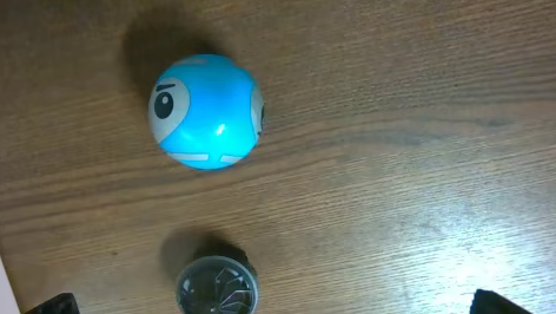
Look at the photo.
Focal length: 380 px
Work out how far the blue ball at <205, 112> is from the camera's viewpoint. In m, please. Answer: 0.179 metres.
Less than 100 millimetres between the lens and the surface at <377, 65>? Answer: No.
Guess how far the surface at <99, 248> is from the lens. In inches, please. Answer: 9.9 inches.
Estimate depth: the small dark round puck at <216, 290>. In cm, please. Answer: 23.4 centimetres.
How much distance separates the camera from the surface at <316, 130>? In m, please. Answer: 0.241 metres.
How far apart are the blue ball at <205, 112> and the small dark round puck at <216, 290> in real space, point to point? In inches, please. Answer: 4.6 inches.
